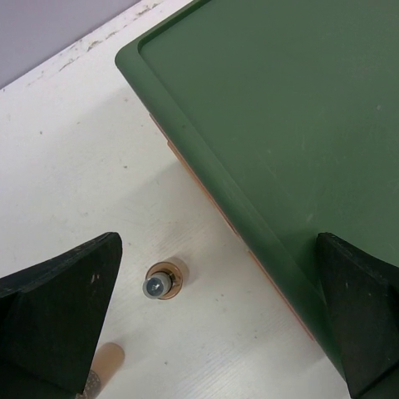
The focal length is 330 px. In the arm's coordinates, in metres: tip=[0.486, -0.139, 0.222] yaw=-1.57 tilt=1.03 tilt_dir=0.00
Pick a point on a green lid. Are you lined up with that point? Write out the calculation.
Green lid: pixel (335, 124)
Where the gripper would land if lowered vertically: (225, 247)
Gap right in the image ~ 0.057 m
Gap up in the image ~ 0.054 m
Image right, in the arm's axes = (cos(yaw), sin(yaw)) = (cos(-1.57), sin(-1.57)) = (0.001, -1.000)
Image up, in the arm's axes = (-sin(yaw), cos(yaw)) = (1.000, 0.001)
Move = gap right * image right + gap up * image up = 0.057 * (0.001, -1.000) + 0.054 * (1.000, 0.001) = (0.054, -0.057) m
New position = tip + move = (0.486, -0.139) + (0.054, -0.057) = (0.540, -0.196) m
Distance to move = sqrt(0.054**2 + (-0.057)**2) = 0.079 m
Lined up (within 0.02 m)? 0.079 >= 0.02, so no
